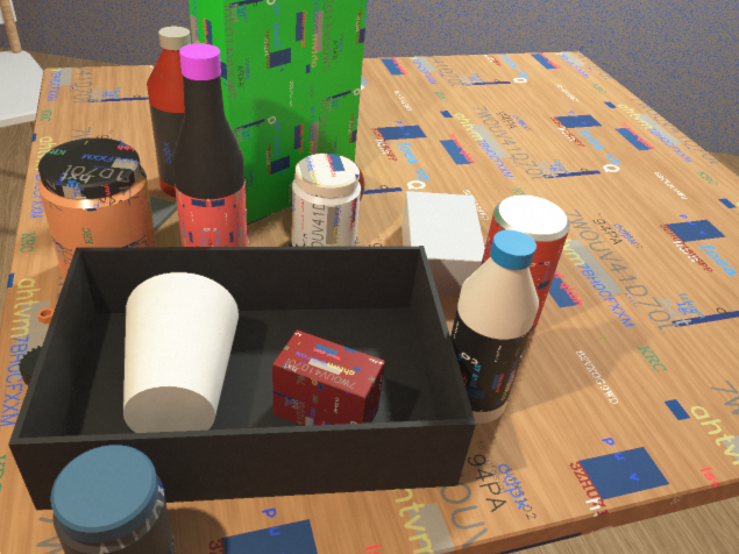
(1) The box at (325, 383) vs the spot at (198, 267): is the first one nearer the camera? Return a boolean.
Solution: True
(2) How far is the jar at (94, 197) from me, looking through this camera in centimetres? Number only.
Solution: 56.0
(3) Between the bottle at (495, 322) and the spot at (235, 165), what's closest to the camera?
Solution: bottle at (495, 322)
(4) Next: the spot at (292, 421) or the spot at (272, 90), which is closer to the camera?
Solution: spot at (292, 421)
